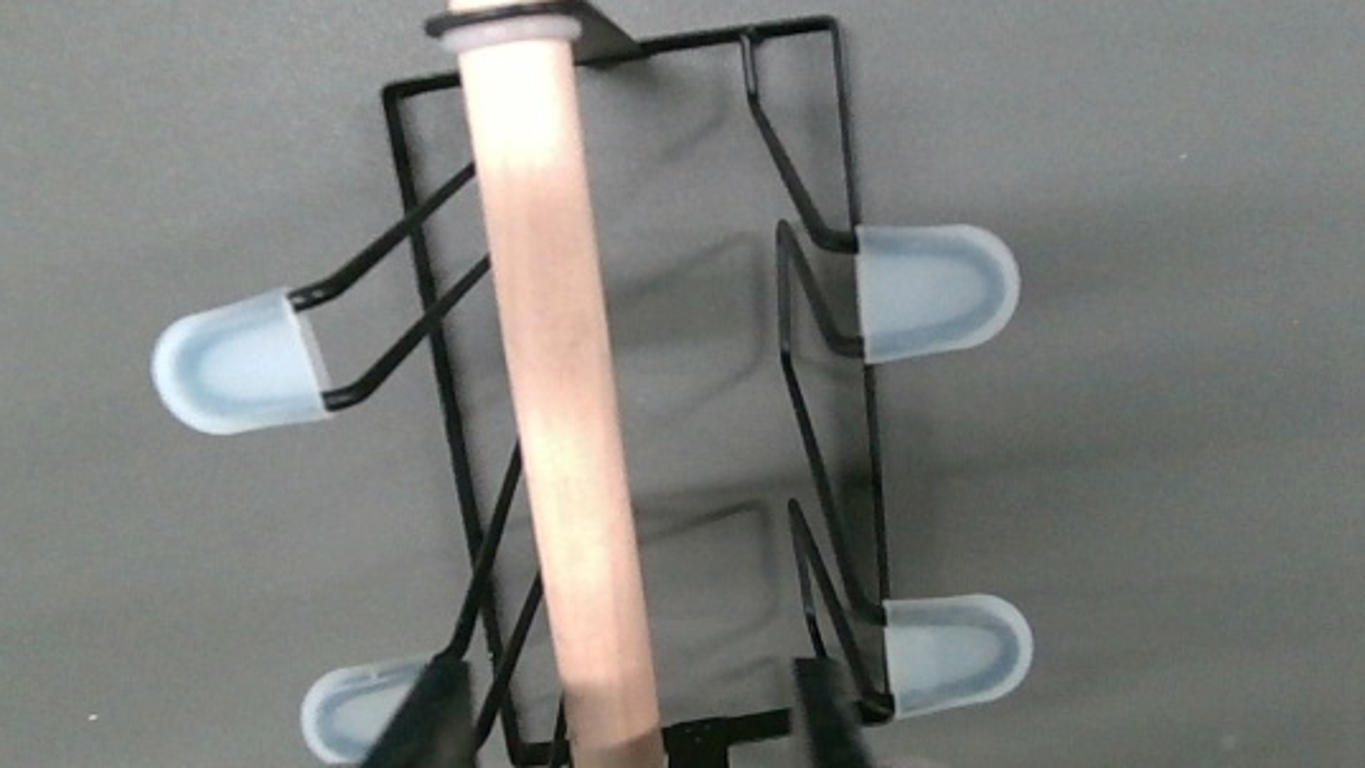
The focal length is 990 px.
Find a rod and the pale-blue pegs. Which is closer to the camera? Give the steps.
Rod: pixel (545, 270), depth ≈ 12.2 cm
Pale-blue pegs: pixel (931, 293), depth ≈ 14.9 cm
Depths: 12.2 < 14.9
Closer: rod
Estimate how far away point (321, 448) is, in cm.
31.4
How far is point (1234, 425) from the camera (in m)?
0.314
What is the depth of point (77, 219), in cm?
29.5
